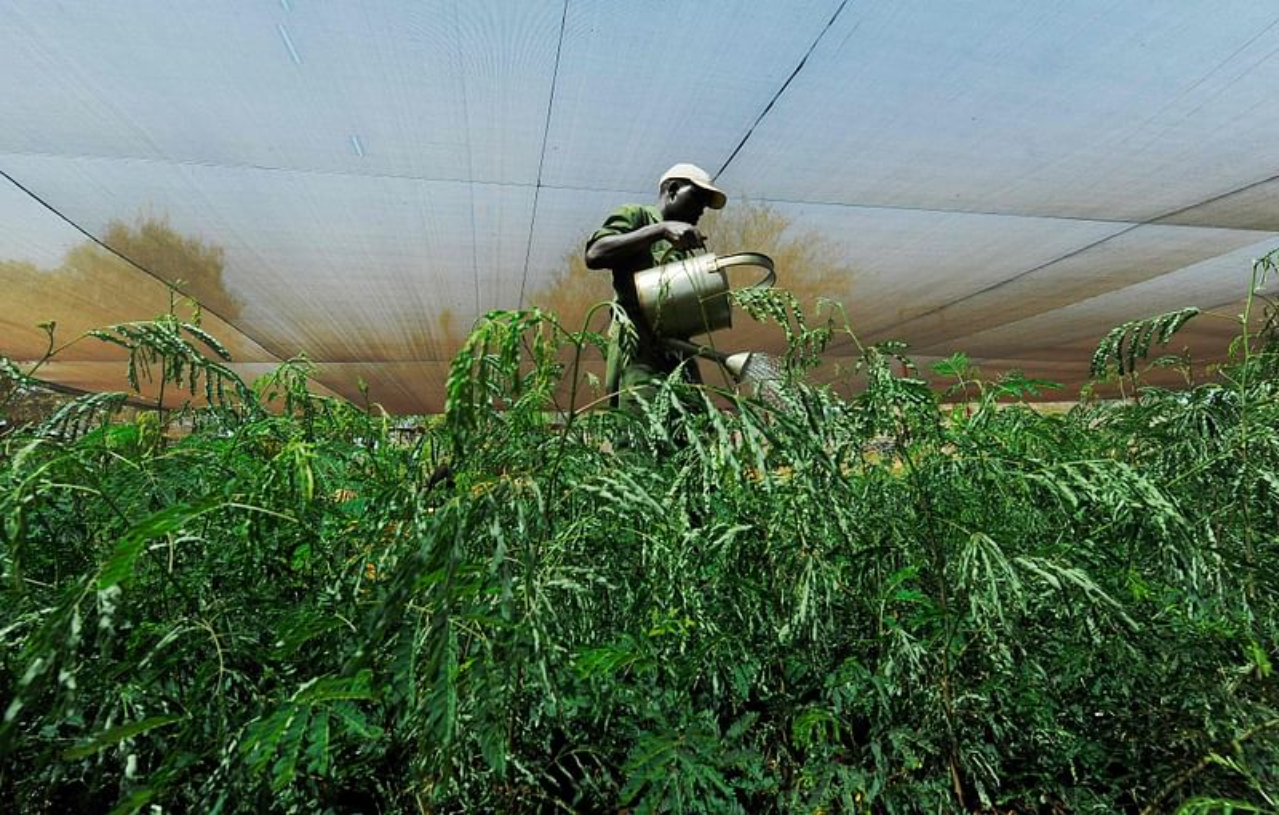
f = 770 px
Does the green shirt at (637, 259) surpass 0.2 meters in width?
Options: Yes | No
Answer: Yes
Estimate the man at (638, 254)'s real width, not how big it looks in the image.
Options: 1.0 meters | 0.2 meters | 2.1 meters | 0.5 meters
Answer: 0.5 meters
I want to know how far the green shirt at (637, 259) is from the camera.
Options: 3.1 meters | 1.5 meters | 6.4 meters | 13.3 meters
Answer: 3.1 meters
Pick the farther one: the watering can at (694, 293) or the man at (638, 254).
Options: the watering can | the man
Answer: the man
